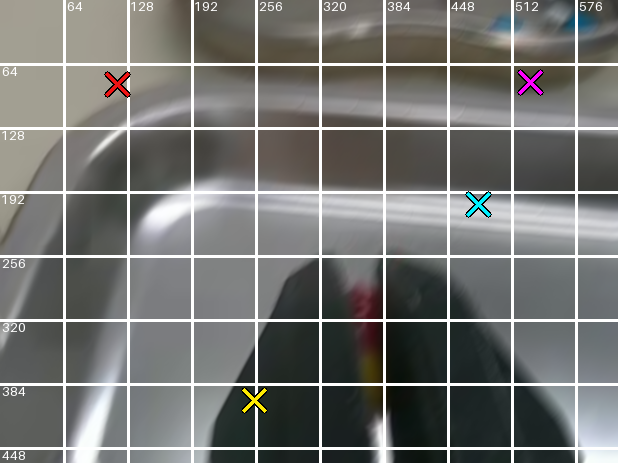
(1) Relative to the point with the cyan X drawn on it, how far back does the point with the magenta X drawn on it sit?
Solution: 0.030 m
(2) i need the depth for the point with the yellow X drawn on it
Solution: 0.069 m
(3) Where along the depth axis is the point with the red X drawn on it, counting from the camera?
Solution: 0.234 m
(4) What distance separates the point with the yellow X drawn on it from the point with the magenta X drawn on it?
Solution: 0.191 m
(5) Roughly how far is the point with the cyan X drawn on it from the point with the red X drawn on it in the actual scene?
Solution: 0.133 m
